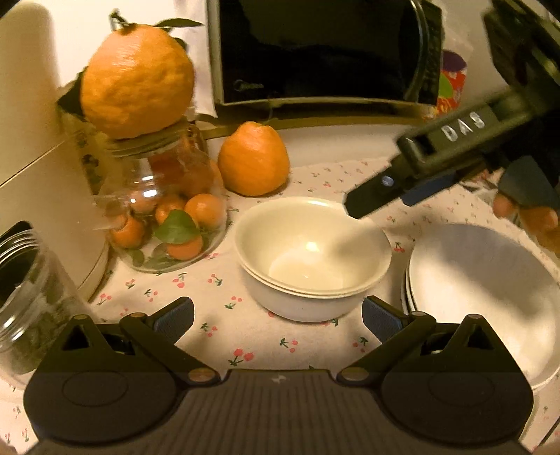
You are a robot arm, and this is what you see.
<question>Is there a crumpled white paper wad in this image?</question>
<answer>No</answer>
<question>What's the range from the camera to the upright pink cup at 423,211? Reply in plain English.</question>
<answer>I can't tell, because I don't see any upright pink cup.</answer>
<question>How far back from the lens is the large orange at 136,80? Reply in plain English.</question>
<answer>I'd estimate 12.7 centimeters.</answer>
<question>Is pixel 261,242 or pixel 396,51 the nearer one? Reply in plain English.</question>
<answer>Pixel 261,242 sits closer.</answer>
